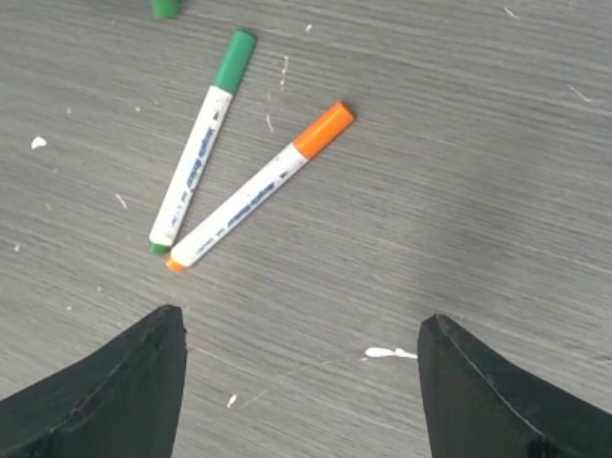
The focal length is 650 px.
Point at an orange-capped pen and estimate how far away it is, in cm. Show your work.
Pixel: (335, 119)
Opposite edges: (169, 268), (348, 109)
Span in pixels = √((348 − 169)² + (268 − 109)²) = 239 px
Real span ≈ 12.3 cm
Distance from the camera = focal length × real span ÷ span in pixels = 650 × 12.3 ÷ 239 = 33.5 cm
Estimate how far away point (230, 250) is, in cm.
33.6
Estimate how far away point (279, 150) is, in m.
0.325
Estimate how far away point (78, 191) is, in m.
0.363
